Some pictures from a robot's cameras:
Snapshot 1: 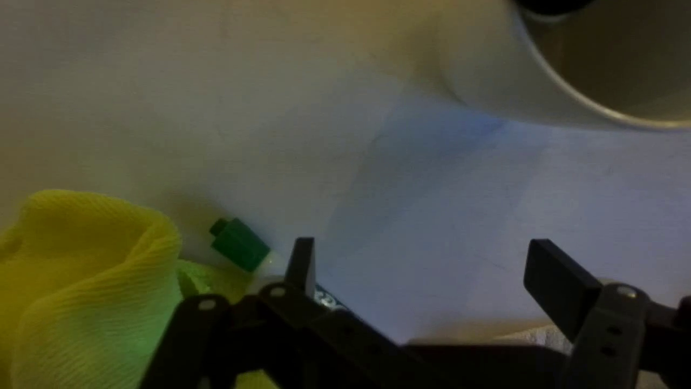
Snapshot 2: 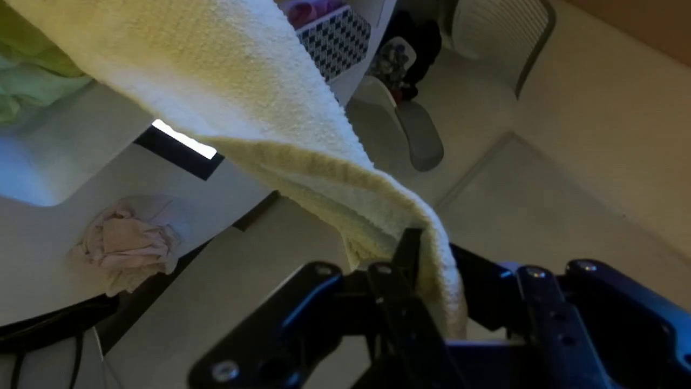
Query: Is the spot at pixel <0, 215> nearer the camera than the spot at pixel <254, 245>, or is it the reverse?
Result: spot at pixel <0, 215>
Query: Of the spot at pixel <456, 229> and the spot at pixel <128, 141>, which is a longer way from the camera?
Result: spot at pixel <456, 229>
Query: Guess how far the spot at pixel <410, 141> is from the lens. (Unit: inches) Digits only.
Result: 58.9
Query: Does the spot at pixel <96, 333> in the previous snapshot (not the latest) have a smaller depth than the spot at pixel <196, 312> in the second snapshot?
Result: yes
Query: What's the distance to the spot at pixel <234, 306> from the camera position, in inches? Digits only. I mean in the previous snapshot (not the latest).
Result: 4.5
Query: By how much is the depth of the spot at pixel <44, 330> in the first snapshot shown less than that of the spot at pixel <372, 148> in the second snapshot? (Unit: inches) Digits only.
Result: 74.2
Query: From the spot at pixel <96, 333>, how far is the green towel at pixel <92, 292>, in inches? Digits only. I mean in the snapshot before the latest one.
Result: 0.5
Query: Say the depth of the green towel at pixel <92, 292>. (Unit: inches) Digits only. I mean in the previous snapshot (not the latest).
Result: 5.1
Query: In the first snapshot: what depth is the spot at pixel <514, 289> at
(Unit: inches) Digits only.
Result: 7.9
